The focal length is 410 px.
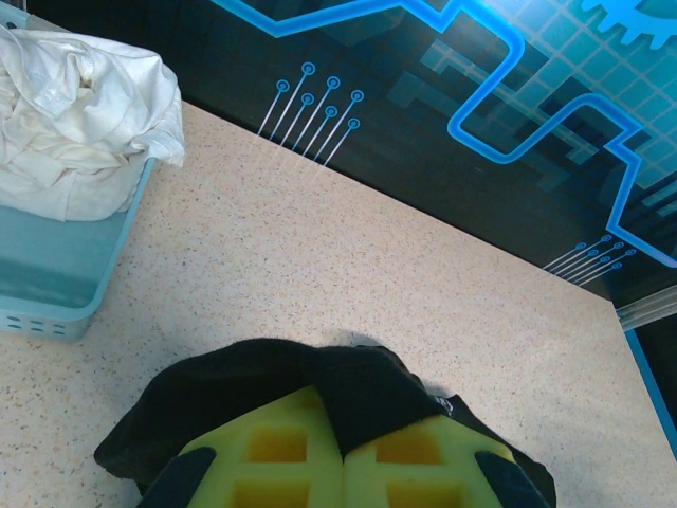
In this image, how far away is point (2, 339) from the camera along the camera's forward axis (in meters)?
0.32

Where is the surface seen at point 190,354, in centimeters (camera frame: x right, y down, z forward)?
(-14.0, 9.6, 39.1)

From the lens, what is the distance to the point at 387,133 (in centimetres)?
59.5

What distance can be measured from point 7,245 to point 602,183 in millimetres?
771

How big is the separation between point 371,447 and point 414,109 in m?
0.55

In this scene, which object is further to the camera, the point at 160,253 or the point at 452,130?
the point at 452,130

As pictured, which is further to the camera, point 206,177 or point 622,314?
point 622,314

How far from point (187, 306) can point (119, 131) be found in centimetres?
17.7

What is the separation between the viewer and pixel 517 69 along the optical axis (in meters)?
0.51

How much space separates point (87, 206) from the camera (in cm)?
39.7

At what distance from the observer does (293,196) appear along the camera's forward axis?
0.57 meters

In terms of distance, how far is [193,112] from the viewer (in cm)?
55.3

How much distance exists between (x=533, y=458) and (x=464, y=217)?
15.05 inches

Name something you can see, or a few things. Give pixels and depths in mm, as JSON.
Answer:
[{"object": "basket wall", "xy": [53, 286], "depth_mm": 358}, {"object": "cloth", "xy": [73, 116], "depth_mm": 369}, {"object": "t-shirt", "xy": [370, 386], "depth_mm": 75}]

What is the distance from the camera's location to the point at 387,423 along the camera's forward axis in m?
0.07

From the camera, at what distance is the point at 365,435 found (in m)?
0.07

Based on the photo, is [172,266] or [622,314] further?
[622,314]

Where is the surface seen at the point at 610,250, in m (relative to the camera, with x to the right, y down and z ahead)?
(0.515, -0.006, 0.770)
